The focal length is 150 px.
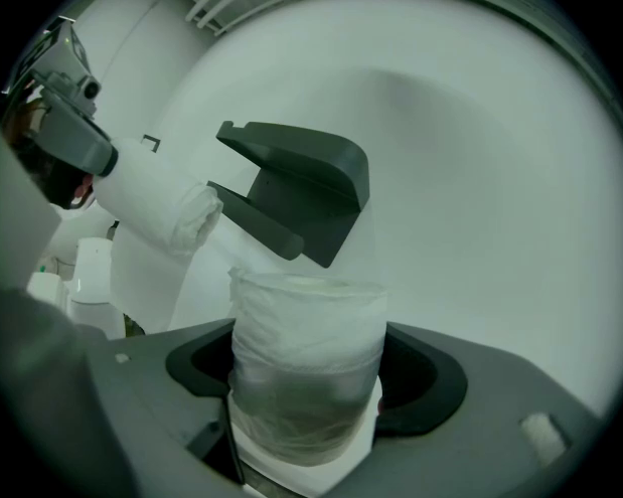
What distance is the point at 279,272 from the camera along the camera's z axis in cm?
19.6

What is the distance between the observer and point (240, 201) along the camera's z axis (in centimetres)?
12.0

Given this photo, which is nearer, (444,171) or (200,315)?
(444,171)

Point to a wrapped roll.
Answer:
(306, 314)

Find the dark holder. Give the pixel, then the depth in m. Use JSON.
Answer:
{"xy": [298, 187], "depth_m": 0.188}

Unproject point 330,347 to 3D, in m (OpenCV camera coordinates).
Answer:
(0.008, 0.043, 0.060)

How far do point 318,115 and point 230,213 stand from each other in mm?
200

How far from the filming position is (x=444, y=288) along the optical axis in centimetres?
13.0

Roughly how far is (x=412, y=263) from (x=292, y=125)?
0.258m

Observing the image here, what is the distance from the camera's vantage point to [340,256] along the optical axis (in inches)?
6.67

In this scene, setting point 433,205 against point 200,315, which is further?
point 200,315

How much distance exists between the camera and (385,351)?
78 mm

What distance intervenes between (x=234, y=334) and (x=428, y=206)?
20.5cm

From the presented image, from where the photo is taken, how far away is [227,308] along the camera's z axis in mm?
227

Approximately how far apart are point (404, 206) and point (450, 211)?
5.4cm

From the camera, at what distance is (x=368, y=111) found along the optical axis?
0.524 ft

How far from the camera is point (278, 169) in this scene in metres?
0.201

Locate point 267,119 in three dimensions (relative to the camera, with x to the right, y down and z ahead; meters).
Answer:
(-0.080, -0.237, 0.220)

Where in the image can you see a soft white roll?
[158, 205]

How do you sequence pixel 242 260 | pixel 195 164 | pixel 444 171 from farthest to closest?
1. pixel 195 164
2. pixel 242 260
3. pixel 444 171
